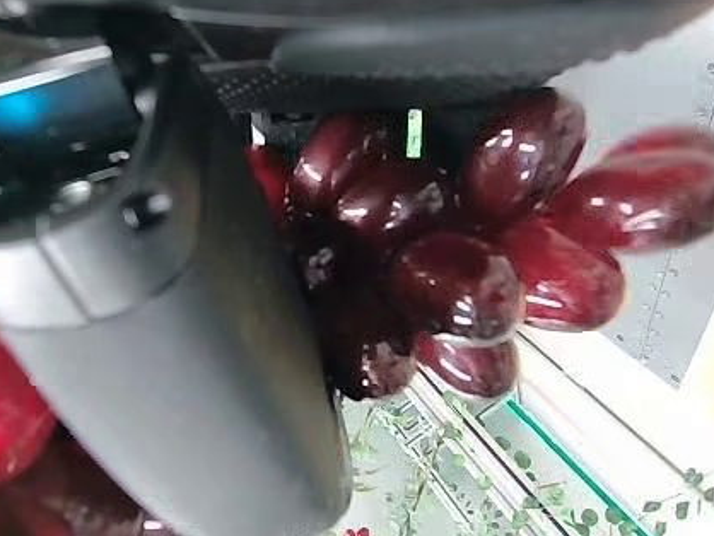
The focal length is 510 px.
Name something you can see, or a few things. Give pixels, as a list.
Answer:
- grapes (480, 250)

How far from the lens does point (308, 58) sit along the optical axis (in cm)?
6.2

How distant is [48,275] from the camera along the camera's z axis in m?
0.047

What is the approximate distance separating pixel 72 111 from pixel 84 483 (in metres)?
0.065

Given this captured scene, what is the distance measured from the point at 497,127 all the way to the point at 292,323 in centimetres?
5.4

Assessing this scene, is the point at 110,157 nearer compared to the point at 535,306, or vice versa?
the point at 110,157

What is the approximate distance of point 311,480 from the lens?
71 millimetres

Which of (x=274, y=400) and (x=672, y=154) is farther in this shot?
(x=672, y=154)

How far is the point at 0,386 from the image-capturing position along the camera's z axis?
7.3 cm

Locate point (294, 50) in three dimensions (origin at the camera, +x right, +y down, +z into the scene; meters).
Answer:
(-0.008, -0.026, 0.060)

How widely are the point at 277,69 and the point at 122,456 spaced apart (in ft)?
0.173

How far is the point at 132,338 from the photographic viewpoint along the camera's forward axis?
0.052 meters

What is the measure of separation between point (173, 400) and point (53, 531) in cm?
4.8

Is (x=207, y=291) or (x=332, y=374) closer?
(x=207, y=291)

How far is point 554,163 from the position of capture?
97mm

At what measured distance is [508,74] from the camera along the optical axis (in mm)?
78

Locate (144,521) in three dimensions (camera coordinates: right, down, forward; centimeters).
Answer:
(-4.1, 4.8, 9.4)

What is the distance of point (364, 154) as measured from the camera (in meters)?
0.099
